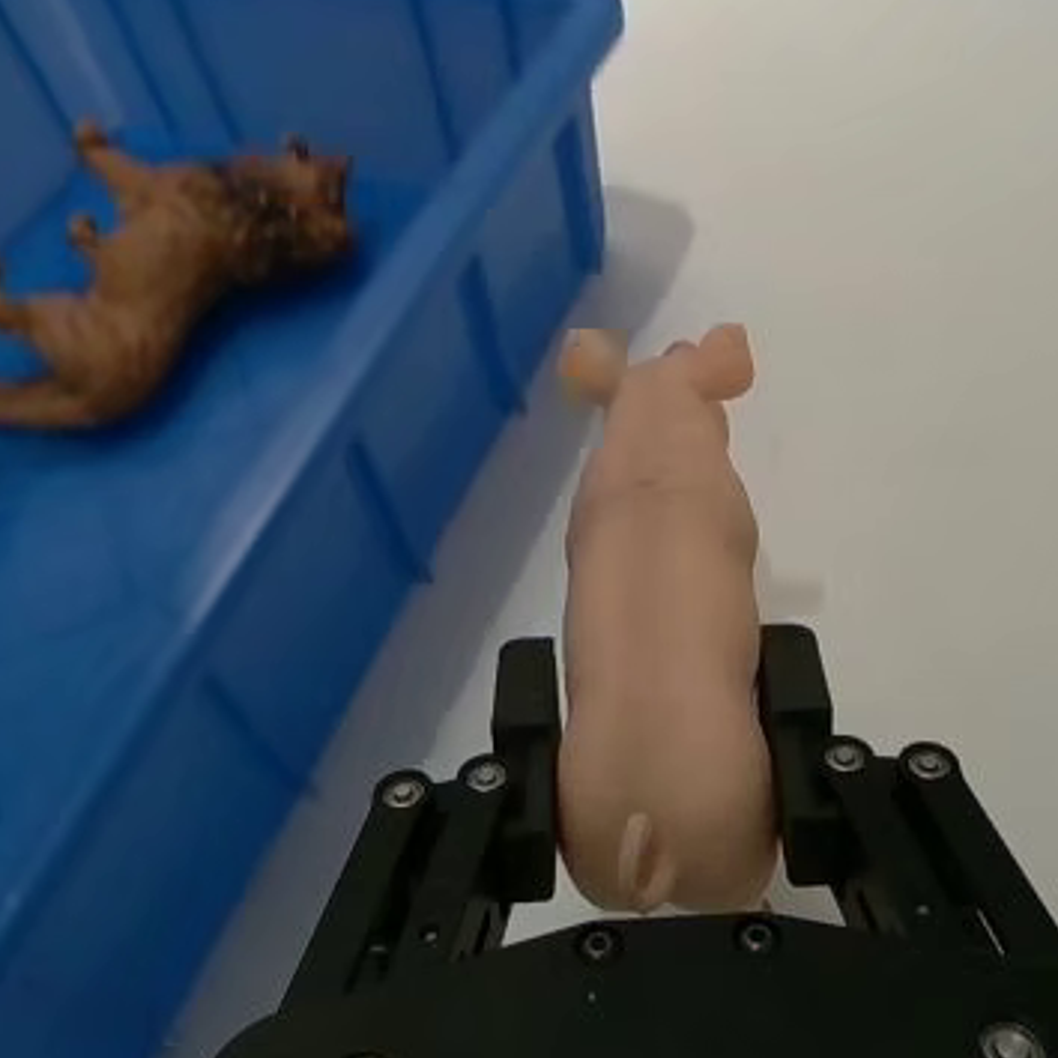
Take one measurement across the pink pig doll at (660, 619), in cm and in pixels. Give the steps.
Actual size ≈ 2.7 cm
Endpoints: (562, 624), (757, 616)
Apparent size = √((757 − 562)² + (624 − 616)²) = 195 px
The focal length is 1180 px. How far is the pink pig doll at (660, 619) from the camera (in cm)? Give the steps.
Depth = focal length × actual size / apparent size = 1180 × 2.7 / 195 = 16.3 cm
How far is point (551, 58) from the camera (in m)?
0.239
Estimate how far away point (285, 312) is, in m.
0.294
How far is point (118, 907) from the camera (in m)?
0.168
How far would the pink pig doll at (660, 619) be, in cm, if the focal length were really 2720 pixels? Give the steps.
Depth = focal length × actual size / apparent size = 2720 × 2.7 / 195 = 37.7 cm
